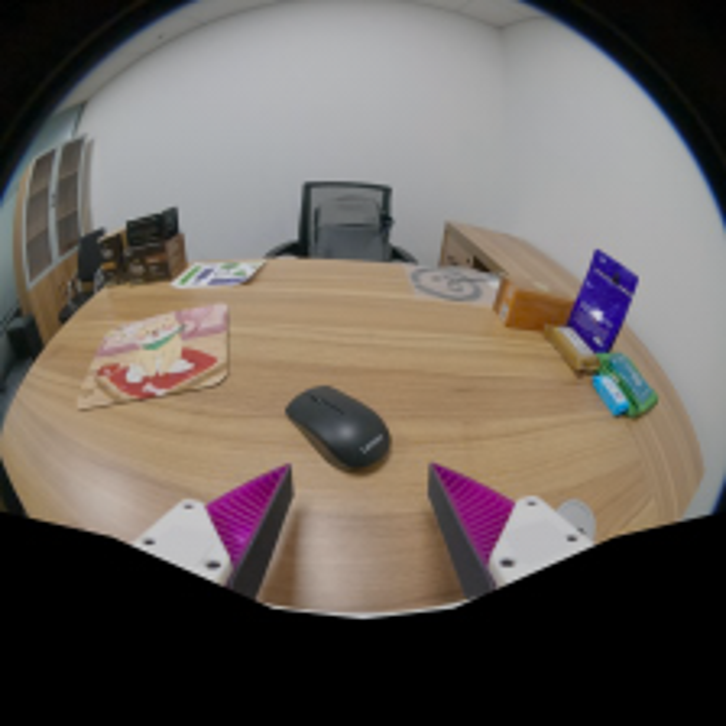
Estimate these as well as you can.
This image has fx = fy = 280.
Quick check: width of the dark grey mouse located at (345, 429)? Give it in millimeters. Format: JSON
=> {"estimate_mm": 55}
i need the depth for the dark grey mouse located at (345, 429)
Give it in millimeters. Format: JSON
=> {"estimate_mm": 235}
